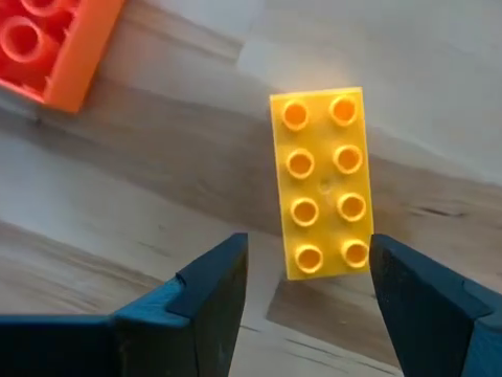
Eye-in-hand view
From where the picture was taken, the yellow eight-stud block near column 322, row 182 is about 12 centimeters away.
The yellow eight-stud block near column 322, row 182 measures 3 centimeters across.
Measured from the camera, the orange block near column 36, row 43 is 11 centimeters away.
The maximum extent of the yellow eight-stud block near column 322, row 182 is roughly 6 centimeters.
